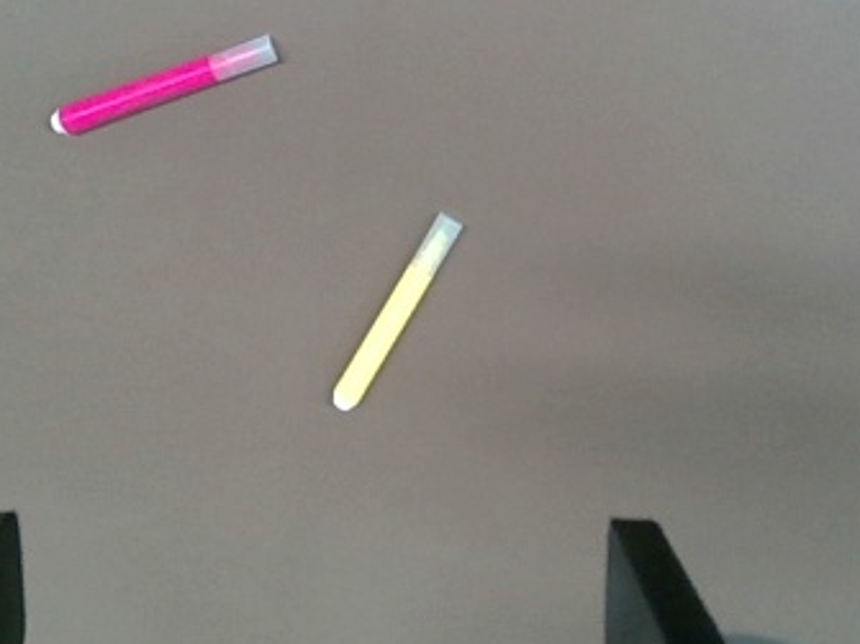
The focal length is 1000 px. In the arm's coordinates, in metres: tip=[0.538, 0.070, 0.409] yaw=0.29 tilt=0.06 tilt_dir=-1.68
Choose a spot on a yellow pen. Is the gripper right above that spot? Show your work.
Yellow pen: at (399, 314)
Going straight down, the gripper lands at: (382, 162)
Gap right in the image ≈ 0.009 m
Gap up in the image ≈ -0.090 m
Image right, in the arm's axes = (cos(yaw), sin(yaw)) = (cos(0.29), sin(0.29)) = (0.958, 0.286)
Image up, in the arm's axes = (-sin(yaw), cos(yaw)) = (-0.286, 0.958)
Move = gap right * image right + gap up * image up = 0.009 * (0.958, 0.286) + (-0.090) * (-0.286, 0.958) = (0.034, -0.084) m
Goal = tip + move = (0.538, 0.070) + (0.034, -0.084) = (0.572, -0.014) m
Distance to move = sqrt(0.034^2 + (-0.084)^2) = 0.091 m
Lined up (within 0.02 m)? 0.091 >= 0.02, so no
